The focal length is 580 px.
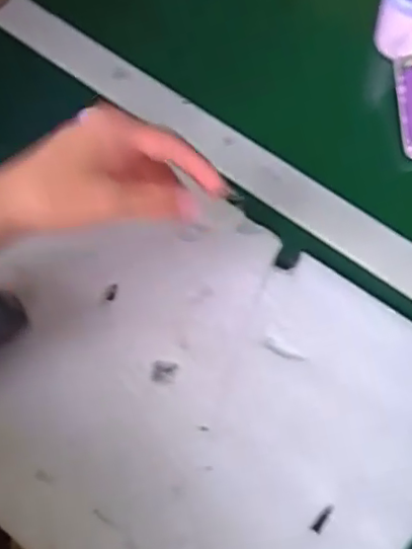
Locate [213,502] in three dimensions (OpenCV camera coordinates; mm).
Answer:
(4, 144, 345)

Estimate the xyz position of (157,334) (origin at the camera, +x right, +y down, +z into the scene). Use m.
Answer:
(-0.034, 0.045, 0.414)

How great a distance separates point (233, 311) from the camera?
420 millimetres

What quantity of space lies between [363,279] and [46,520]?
277 mm

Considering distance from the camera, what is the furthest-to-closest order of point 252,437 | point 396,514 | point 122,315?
point 122,315
point 252,437
point 396,514

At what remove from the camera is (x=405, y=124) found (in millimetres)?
506

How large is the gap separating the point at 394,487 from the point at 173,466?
142 millimetres

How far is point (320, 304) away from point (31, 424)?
216mm

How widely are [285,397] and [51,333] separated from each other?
0.17 meters

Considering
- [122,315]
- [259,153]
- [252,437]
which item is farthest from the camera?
[259,153]

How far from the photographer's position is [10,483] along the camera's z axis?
1.165ft

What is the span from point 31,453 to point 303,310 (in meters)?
0.21

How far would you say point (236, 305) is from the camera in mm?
421

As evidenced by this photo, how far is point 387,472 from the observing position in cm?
35.1

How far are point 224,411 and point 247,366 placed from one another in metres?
0.04

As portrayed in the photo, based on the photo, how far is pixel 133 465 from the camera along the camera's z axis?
0.36 metres

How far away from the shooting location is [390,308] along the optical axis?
41.3 centimetres

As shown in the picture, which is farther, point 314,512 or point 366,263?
point 366,263

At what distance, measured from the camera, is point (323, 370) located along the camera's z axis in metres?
0.39

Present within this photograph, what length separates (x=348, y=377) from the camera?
15.25 inches

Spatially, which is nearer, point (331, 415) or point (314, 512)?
point (314, 512)

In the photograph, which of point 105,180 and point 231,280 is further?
point 231,280

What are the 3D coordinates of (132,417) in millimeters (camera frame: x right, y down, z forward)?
(-49, 97, 379)
